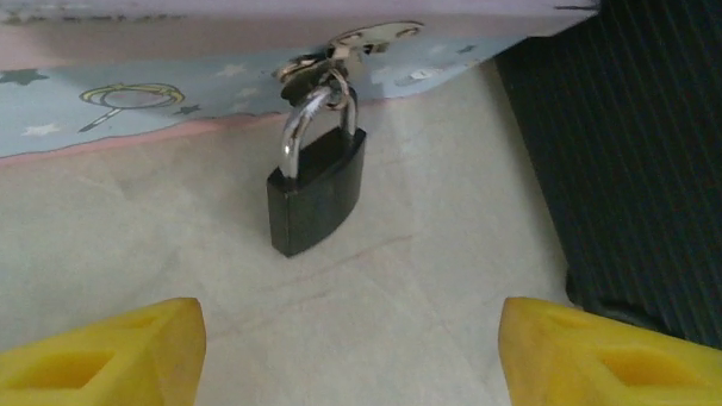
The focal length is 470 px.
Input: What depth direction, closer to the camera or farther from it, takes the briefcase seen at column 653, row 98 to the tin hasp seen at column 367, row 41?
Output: closer
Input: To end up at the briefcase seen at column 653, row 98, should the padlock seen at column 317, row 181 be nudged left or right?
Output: right
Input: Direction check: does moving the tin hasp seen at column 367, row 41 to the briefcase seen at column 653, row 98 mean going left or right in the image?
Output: right
